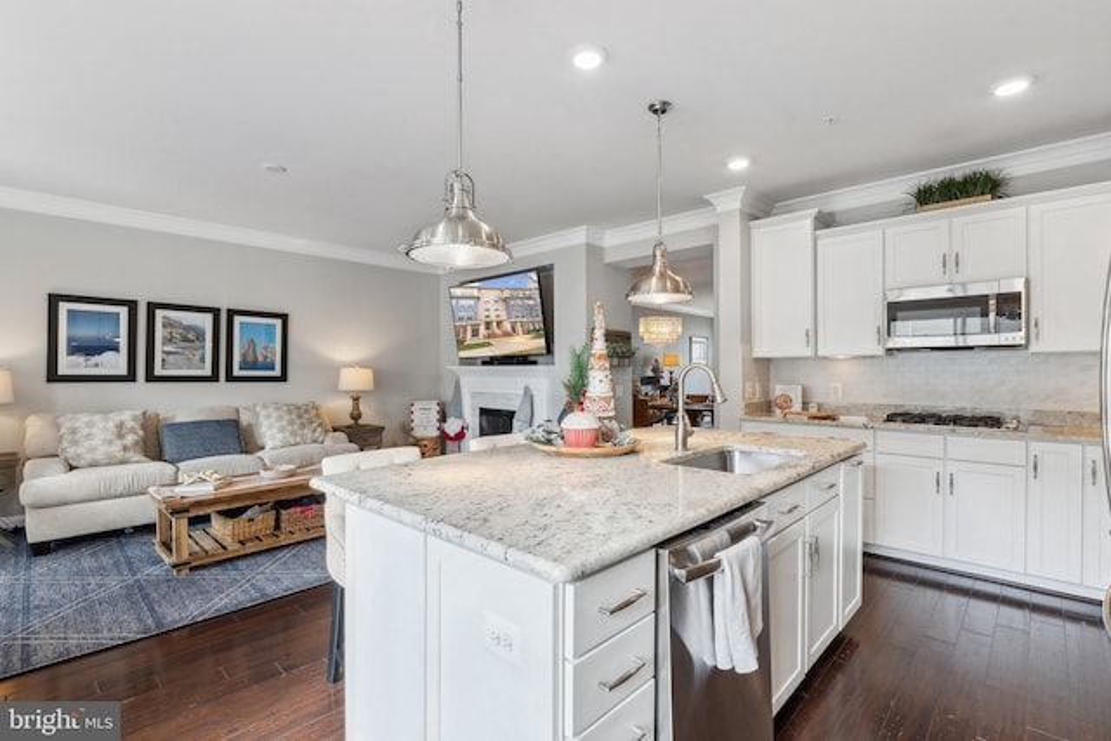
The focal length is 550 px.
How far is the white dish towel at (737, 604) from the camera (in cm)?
138.3
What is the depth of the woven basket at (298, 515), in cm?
390.9
